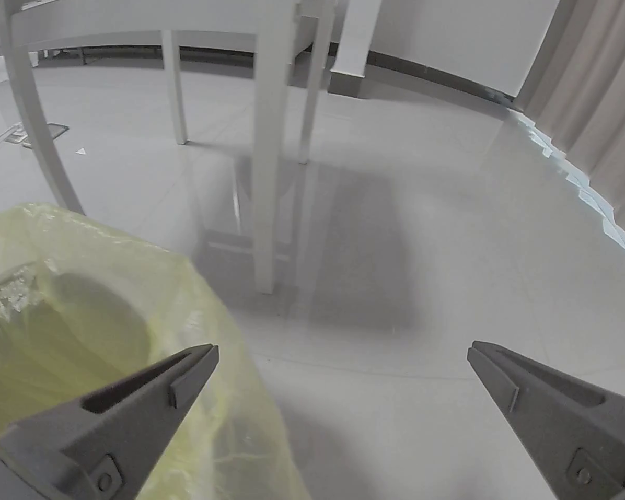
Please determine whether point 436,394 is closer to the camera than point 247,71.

Yes.

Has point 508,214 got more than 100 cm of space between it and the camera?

No.

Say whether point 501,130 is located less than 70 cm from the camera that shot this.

No.

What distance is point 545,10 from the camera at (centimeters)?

About 88.3 cm.

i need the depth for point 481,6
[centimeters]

About 100.7 cm.

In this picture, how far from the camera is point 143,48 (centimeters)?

About 115.2 cm.

